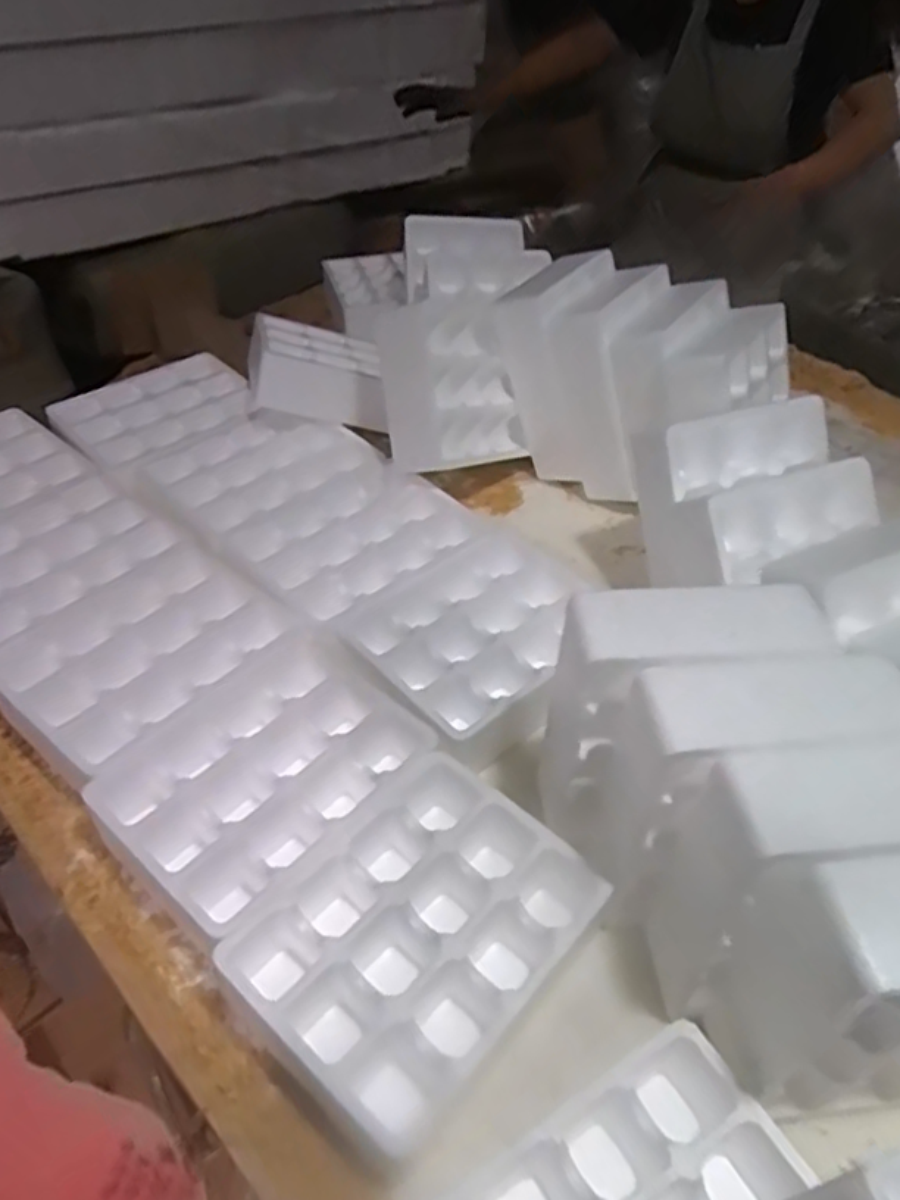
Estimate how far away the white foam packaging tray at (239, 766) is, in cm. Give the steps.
Edge pixels: (136, 870), (358, 675)
Real size ≈ 25.4 cm
Size in pixels = √((358 - 136)² + (870 - 675)²) = 295 px
Focal length ≈ 830 px
Depth = focal length · real size / size in pixels = 830 · 25.4 / 295 = 71.5 cm
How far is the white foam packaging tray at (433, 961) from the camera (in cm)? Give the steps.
Edge pixels: (541, 824), (292, 1074)
Real size ≈ 26.5 cm
Size in pixels = √((541 - 292)² + (1074 - 824)²) = 353 px
Depth = focal length · real size / size in pixels = 830 · 26.5 / 353 = 62.3 cm
